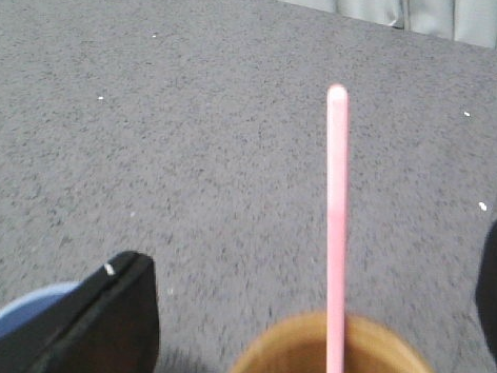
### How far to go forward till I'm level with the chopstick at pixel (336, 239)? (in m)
0.072 m

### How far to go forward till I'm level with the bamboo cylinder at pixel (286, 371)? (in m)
0.069 m

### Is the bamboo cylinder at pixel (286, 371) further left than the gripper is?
yes

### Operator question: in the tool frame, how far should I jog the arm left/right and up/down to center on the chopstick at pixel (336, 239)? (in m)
0.009 m right, then 0.032 m down

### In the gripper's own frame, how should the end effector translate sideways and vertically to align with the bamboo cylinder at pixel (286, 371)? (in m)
0.011 m left, then 0.091 m down

